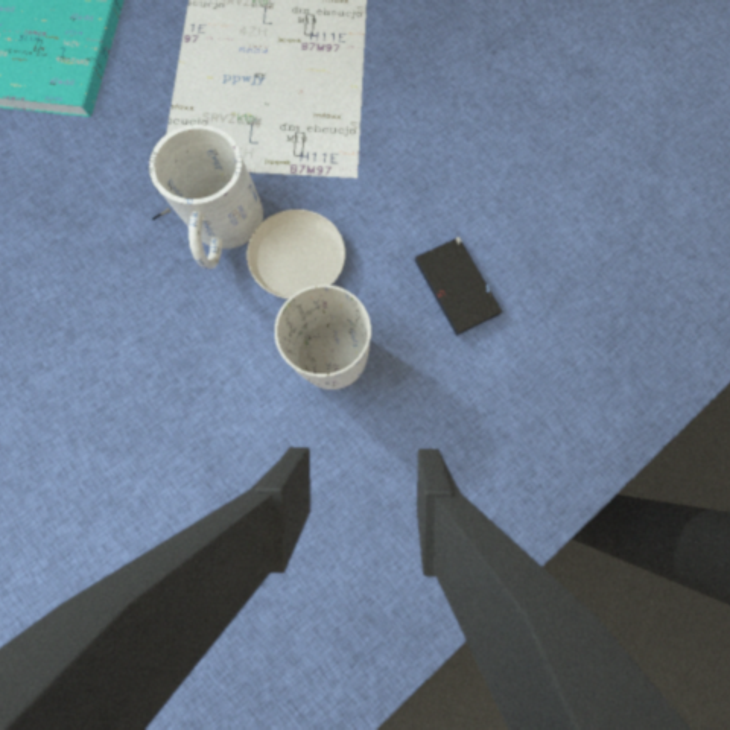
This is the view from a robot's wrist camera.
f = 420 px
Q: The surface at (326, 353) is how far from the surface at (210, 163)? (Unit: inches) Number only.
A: 9
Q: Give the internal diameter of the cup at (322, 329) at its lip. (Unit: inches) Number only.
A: 3
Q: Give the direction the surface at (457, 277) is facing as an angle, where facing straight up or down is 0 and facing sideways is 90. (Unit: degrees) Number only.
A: 0
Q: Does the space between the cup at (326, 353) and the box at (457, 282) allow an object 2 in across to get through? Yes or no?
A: Yes.
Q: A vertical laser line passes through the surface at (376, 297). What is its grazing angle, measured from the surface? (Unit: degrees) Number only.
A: 90
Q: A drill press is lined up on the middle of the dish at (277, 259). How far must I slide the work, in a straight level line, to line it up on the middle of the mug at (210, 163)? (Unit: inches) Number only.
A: 4
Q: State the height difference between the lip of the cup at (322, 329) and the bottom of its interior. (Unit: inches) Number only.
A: 3
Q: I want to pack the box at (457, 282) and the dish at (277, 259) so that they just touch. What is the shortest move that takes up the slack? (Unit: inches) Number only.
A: 3
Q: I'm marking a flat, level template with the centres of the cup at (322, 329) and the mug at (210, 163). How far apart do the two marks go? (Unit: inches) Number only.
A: 7
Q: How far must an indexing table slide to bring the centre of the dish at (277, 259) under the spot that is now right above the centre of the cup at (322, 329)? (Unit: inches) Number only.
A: 4
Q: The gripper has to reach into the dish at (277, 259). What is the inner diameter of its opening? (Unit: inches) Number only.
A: 4
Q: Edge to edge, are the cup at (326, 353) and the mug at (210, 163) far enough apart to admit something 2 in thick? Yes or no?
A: Yes.
